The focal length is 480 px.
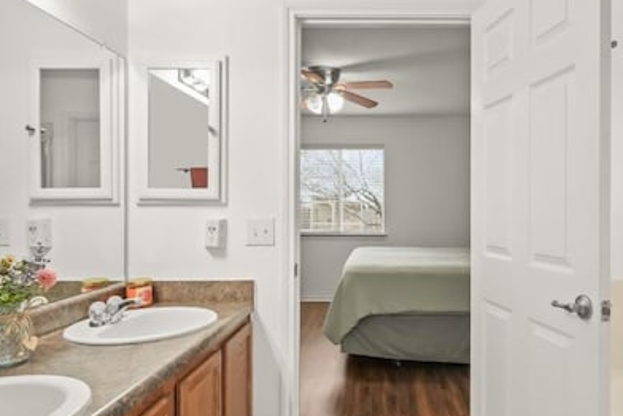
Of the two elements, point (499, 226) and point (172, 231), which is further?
point (172, 231)

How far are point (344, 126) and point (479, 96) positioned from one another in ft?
15.8

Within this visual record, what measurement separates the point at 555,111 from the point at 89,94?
176 cm

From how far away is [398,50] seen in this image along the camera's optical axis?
404cm

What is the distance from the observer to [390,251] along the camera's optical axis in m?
4.90

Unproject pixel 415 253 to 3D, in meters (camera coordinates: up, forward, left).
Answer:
(-0.46, 4.72, -1.07)

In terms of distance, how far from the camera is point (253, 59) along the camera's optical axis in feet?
7.42

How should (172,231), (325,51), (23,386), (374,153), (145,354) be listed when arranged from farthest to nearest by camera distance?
(374,153)
(325,51)
(172,231)
(145,354)
(23,386)

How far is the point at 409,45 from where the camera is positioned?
12.9 feet

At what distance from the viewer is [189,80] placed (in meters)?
2.29

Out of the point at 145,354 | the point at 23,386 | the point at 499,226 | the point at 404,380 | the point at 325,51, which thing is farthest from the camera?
the point at 325,51

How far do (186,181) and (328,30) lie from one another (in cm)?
197

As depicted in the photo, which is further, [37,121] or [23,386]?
[37,121]

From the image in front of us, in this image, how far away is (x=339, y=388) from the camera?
3.16 meters

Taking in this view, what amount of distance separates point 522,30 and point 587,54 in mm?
405

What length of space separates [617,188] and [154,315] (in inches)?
78.6

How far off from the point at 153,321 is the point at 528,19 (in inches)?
69.9

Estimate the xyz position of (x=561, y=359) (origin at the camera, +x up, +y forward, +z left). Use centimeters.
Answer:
(-46, 134, -77)

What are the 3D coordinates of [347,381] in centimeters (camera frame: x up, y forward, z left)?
(-122, 327, -26)

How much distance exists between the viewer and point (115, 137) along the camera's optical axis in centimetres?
224

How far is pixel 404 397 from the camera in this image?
2.93 m

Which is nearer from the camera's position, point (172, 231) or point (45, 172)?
point (45, 172)

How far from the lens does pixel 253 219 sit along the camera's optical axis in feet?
7.26
